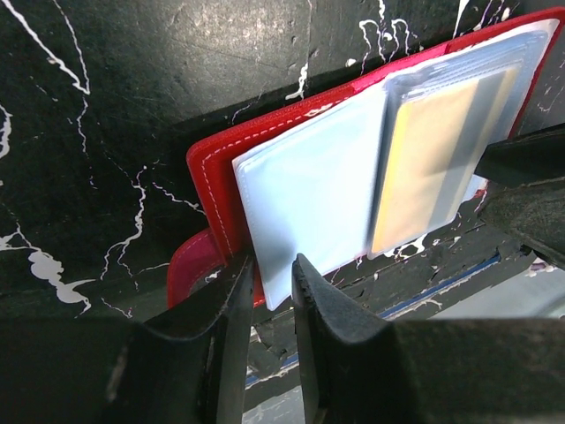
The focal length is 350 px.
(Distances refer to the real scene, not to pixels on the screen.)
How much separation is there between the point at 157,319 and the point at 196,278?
0.062 metres

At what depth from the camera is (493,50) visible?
0.414 feet

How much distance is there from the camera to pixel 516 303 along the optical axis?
497 millimetres

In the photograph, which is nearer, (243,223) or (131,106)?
(131,106)

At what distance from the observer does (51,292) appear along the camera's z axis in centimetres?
11.8

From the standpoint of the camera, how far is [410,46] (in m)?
0.122

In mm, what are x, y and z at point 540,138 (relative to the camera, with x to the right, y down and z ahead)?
(118, -34, 153)

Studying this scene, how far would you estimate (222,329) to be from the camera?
0.070 m

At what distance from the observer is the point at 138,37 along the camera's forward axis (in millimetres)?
83

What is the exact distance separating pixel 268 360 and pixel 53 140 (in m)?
0.196

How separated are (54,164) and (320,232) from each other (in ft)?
0.324

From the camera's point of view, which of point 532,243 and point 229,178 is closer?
point 229,178

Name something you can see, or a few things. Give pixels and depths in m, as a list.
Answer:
- pale sleeve (309, 185): 0.126 m
- table (131, 89): 0.090 m
- gold card (425, 159): 0.147 m

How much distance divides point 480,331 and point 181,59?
0.090m

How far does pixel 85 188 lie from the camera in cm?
10.1

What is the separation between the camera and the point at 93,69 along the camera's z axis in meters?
0.083

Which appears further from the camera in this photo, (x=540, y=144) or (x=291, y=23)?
(x=540, y=144)

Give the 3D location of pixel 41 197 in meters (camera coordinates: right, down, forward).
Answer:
(-0.066, -0.005, 0.097)
